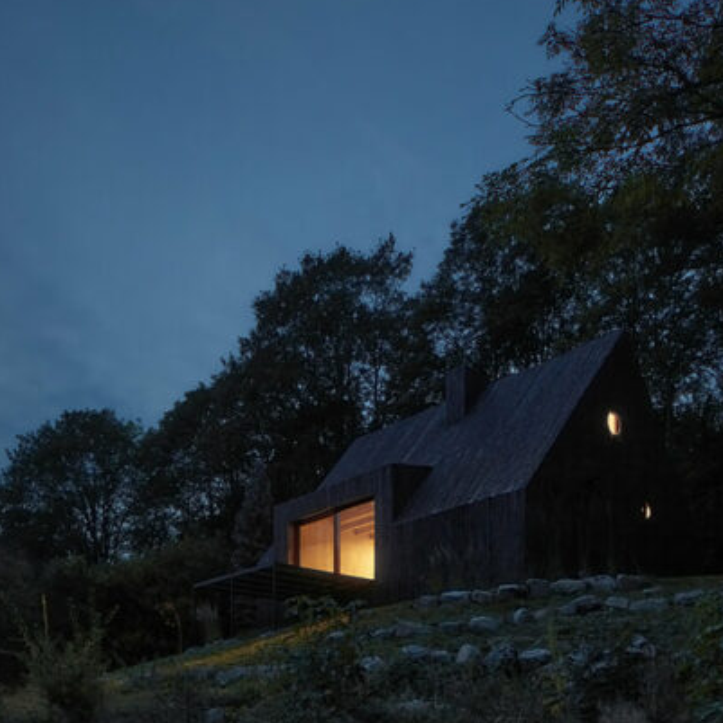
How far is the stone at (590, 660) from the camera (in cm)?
525.2
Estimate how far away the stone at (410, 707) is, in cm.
530.9
